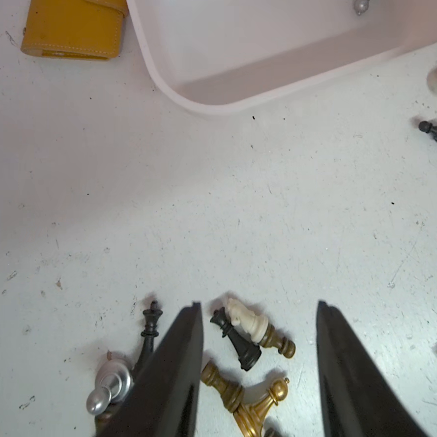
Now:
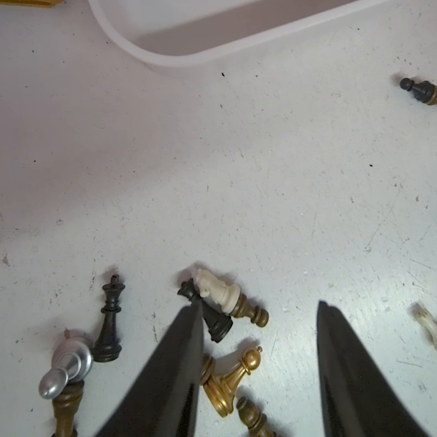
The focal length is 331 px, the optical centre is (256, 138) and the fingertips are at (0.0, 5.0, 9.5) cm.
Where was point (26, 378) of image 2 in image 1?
[71, 396]
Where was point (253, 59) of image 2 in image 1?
[281, 104]
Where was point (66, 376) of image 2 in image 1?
[109, 395]
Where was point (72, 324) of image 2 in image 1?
[114, 347]
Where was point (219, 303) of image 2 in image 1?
[249, 332]
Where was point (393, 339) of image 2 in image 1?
[419, 379]
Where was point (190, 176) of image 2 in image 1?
[223, 210]
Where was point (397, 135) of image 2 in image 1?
[418, 174]
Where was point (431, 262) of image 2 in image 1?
out of view
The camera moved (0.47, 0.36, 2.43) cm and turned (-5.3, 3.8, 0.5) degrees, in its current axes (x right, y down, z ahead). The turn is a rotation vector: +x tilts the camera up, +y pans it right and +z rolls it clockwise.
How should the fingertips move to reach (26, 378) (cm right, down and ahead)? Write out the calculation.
In image 1: (71, 396)
Lens distortion: small
With the camera's turn undone = (71, 396) rotated by (5.3, -3.8, -0.5) degrees = (57, 360)
Parallax in x = 57 − 26 = 31 px
Pixels from centre = 57 − 256 = -199 px
Depth = (focal length × move right − pixels from centre × move ahead) ÷ parallax = (331 × 0.47 − (-199) × 2.43) ÷ 31 = (155.57 − (-483.57)) ÷ 31 = 639.14 ÷ 31 = 20.6 cm
Right of the camera ≈ -14.4 cm
Down from the camera ≈ 14.1 cm
From the fingertips = (right, down, depth) − fingertips = (-14.4, 14.1, 20.6) − (0.0, 5.0, 9.5) = (-14.4, 9.1, 11.1) cm
Between the fingers? no
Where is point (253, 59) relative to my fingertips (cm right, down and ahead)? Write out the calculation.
In image 1: (281, 104)
Lens distortion: small, but non-square pixels can throw off triangulation
Depth ≈ 25.9 cm
Right of the camera ≈ -0.2 cm
Down from the camera ≈ -5.8 cm
From the fingertips = (right, down, depth) − fingertips = (-0.2, -5.8, 25.9) − (0.0, 5.0, 9.5) = (-0.2, -10.8, 16.4) cm
Between the fingers? no
